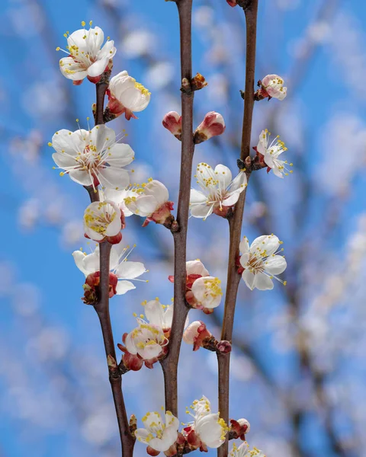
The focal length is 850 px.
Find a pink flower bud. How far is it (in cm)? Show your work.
Position in the image: (210, 127)
Endpoints: (194, 142), (221, 116)
Span in pixels = √((221 - 194)² + (142 - 116)²) = 37 px
True span ≈ 1.3 cm
Distance = focal length × true span / span in pixels = 850 × 1.3 / 37 = 29.9 cm
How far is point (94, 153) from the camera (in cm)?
28.5
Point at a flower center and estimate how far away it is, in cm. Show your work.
Position in the image: (100, 218)
Endpoints: (89, 228), (111, 206)
Span in pixels = √((111 - 89)² + (228 - 206)²) = 31 px
True span ≈ 1.0 cm
Distance = focal length × true span / span in pixels = 850 × 1.0 / 31 = 27.4 cm
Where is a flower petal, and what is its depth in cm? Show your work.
Position in the image: (113, 177)
Endpoints: (97, 175), (129, 180)
Span in pixels = √((129 - 97)² + (180 - 175)²) = 32 px
True span ≈ 1.1 cm
Distance = focal length × true span / span in pixels = 850 × 1.1 / 32 = 29.2 cm
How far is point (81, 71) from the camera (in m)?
0.290
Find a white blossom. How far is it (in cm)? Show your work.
Position in the image: (92, 157)
Endpoints: (49, 143), (128, 174)
Span in pixels = √((128 - 49)² + (174 - 143)²) = 85 px
True span ≈ 2.9 cm
Distance = focal length × true span / span in pixels = 850 × 2.9 / 85 = 29.0 cm
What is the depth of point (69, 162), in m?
0.290
